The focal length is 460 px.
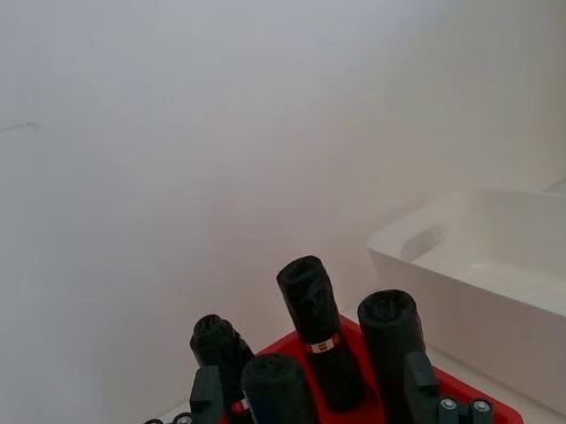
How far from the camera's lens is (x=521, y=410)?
38.5 cm

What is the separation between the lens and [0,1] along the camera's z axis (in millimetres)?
403

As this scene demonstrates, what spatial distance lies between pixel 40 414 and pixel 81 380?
48 mm

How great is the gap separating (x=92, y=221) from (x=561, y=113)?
76.3 cm

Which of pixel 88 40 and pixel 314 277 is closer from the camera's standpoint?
pixel 314 277

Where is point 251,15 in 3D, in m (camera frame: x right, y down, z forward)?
(-0.035, -0.216, 0.506)

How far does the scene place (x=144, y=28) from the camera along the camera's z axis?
0.458 meters

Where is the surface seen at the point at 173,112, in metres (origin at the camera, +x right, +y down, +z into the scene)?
(-0.115, -0.104, 0.481)

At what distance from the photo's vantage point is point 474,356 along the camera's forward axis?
42.9 centimetres

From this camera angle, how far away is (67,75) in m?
0.433

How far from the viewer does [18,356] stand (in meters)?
0.443

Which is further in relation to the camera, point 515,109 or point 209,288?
point 515,109

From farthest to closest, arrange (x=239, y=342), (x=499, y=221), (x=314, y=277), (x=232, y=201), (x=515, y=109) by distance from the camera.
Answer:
1. (x=515, y=109)
2. (x=499, y=221)
3. (x=232, y=201)
4. (x=314, y=277)
5. (x=239, y=342)

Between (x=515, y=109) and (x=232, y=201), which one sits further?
(x=515, y=109)

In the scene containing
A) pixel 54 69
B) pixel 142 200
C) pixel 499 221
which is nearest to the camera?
pixel 54 69

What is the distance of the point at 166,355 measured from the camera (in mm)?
513

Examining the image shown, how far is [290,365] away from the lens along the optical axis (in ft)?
0.915

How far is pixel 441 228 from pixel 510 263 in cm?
9.7

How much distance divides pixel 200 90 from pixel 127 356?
0.983 ft

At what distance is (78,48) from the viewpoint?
1.426 ft

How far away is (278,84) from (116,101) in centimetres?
18.1

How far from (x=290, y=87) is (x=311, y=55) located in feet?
0.156

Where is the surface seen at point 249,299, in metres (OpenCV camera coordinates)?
(-0.041, 0.107, 0.551)
